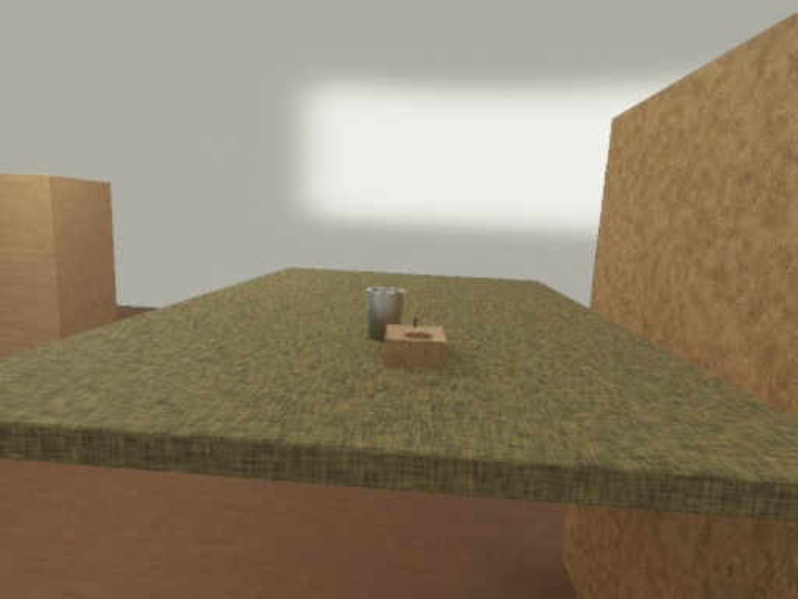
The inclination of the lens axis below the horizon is 9 degrees.
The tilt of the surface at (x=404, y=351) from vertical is 0 degrees.
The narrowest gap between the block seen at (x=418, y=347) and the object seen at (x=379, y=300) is 22 mm.
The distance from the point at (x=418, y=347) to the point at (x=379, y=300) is 113 mm.
